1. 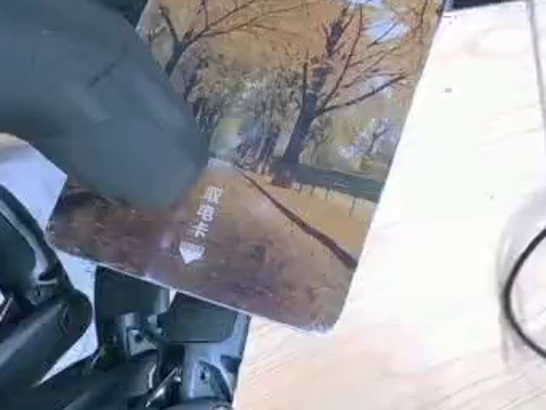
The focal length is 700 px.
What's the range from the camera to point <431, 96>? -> 396 millimeters
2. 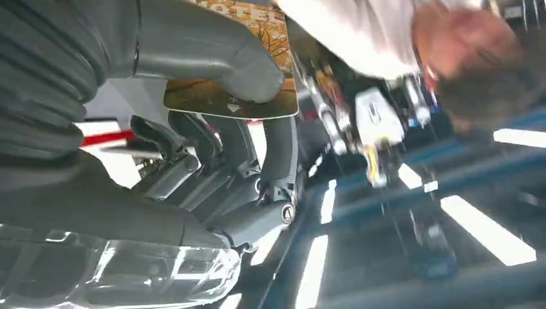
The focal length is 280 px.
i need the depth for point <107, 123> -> 2613 millimeters
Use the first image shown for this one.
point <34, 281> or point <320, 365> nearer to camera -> point <34, 281>
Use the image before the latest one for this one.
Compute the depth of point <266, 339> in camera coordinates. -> 332 millimeters
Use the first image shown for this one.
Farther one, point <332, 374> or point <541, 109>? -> point <541, 109>
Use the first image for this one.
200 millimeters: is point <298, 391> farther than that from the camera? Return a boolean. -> true
